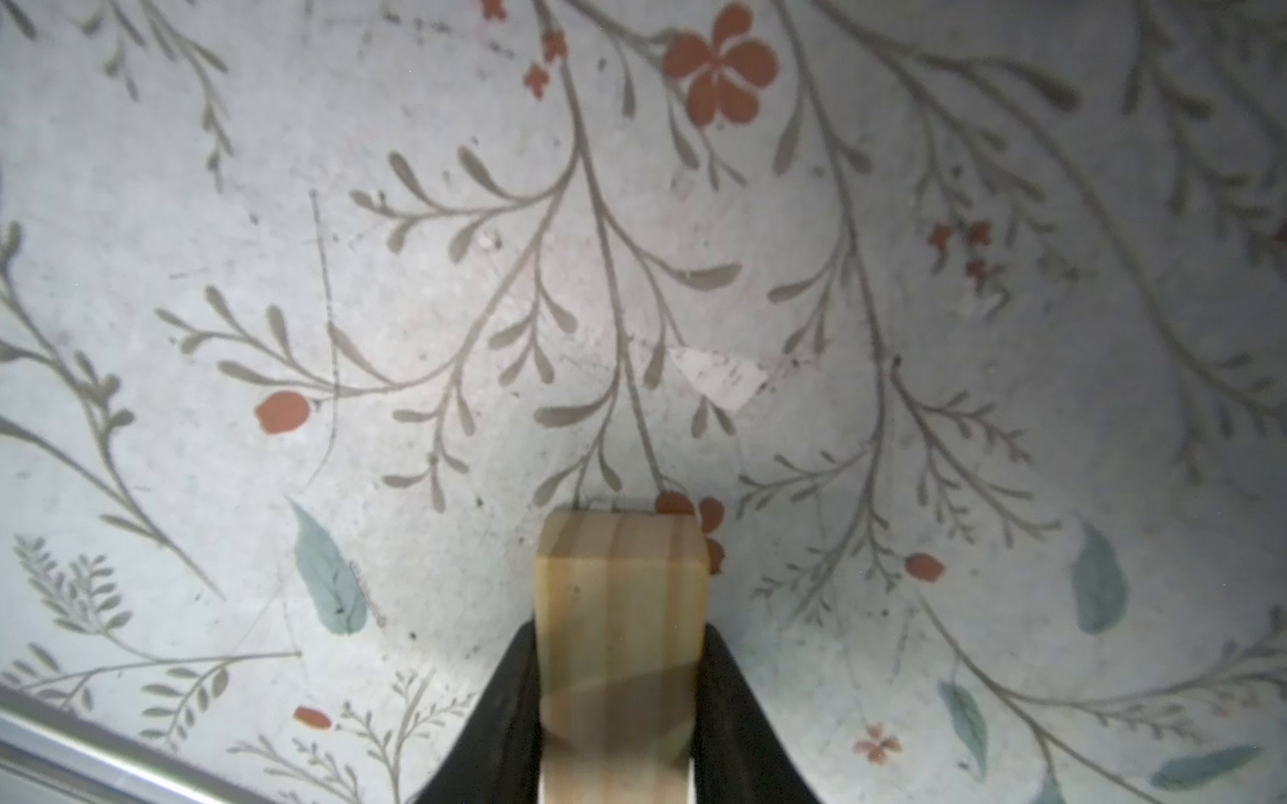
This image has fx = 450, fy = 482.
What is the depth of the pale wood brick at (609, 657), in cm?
7.5
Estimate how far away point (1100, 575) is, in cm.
9.0
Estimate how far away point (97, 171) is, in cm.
7.3
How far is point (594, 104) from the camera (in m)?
0.069
